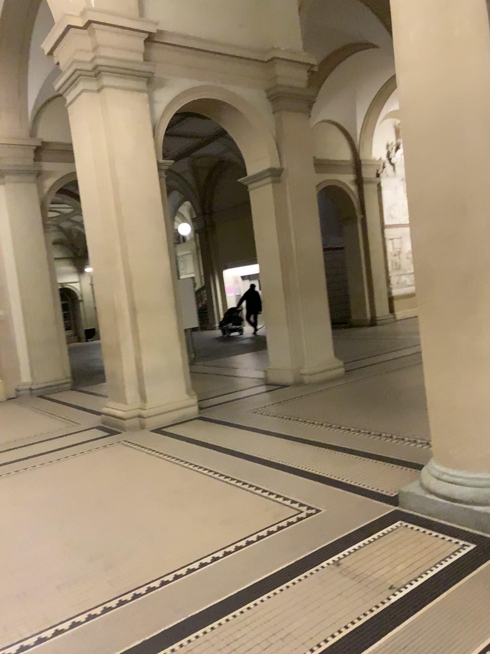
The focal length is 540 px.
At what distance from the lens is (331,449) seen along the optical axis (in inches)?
182

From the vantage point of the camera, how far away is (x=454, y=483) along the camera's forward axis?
10.3 feet

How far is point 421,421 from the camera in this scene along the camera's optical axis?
16.2 feet

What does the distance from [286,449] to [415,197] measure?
255 centimetres

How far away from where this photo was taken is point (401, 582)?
2525 millimetres

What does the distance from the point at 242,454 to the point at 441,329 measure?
231 cm

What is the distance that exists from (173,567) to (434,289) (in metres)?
2.12

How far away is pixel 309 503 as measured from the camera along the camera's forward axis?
3584mm

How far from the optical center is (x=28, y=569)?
10.2 ft

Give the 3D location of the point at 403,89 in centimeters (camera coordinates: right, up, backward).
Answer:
(90, 130, -308)

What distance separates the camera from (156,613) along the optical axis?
2.55 meters

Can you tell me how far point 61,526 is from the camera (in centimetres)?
369

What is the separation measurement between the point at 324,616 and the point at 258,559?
2.12ft

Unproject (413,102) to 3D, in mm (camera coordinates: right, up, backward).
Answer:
(955, 1224, -3062)

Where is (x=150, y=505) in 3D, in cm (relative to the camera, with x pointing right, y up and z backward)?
(-67, -132, -388)

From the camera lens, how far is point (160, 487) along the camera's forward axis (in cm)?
421

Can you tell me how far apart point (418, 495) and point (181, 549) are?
1453mm

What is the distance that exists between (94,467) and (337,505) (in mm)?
2413
